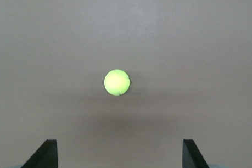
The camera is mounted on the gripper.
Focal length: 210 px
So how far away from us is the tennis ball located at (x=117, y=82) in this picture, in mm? Approx. 537 mm
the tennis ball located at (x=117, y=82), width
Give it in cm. Approx. 6.8 cm
